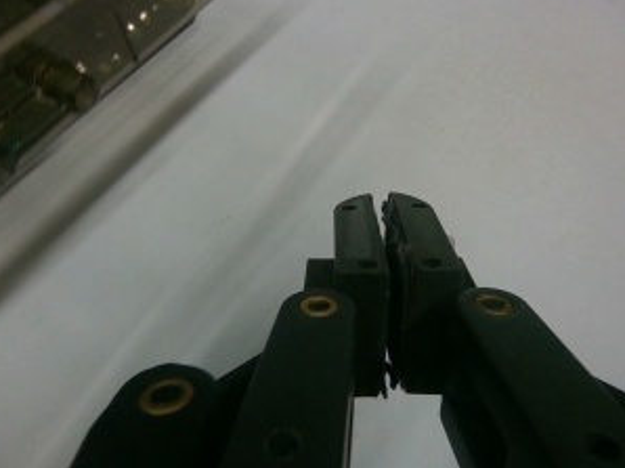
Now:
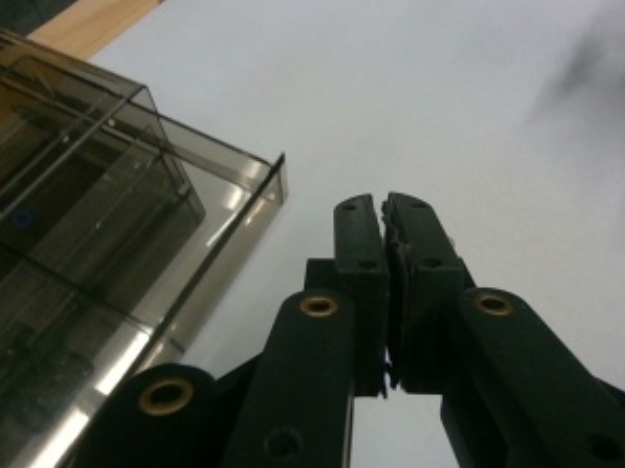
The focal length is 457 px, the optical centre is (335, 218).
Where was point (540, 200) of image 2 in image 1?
[586, 38]
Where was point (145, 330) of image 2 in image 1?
[113, 121]
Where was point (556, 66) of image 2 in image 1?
out of view
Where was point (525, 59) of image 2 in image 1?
out of view
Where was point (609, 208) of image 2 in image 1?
out of view
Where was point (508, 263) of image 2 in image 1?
[543, 95]
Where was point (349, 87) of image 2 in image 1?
out of view
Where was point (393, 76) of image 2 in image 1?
out of view
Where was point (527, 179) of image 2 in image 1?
[574, 17]
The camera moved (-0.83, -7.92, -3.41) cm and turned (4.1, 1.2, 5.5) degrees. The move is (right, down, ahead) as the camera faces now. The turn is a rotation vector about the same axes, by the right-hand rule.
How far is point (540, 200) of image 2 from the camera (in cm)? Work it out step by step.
Match in image 1: (586, 38)
Lens distortion: small
With the camera's turn undone = (586, 38) rotated by (-4.1, -1.2, -5.5) degrees = (551, 55)
Shift in y = 55 - 200 = -145 px
Pixels from centre = 55 - 218 = -163 px
Depth = (focal length * move down - pixels from centre * move ahead) / shift = (457 * (-7.92) - (-163) * (-3.41)) / (-145) = (-3619.44 - 555.83) / (-145) = -4175.27 / (-145) = 28.8 cm
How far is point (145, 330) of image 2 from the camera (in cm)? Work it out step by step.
Match in image 1: (113, 121)
Lens distortion: small
With the camera's turn undone = (113, 121) rotated by (-4.1, -1.2, -5.5) degrees = (97, 176)
Shift in y = 176 - 330 = -154 px
Pixels from centre = 176 - 218 = -42 px
Depth = (focal length * move down - pixels from centre * move ahead) / shift = (457 * (-7.92) - (-42) * (-3.41)) / (-154) = (-3619.44 - 143.22) / (-154) = -3762.66 / (-154) = 24.4 cm
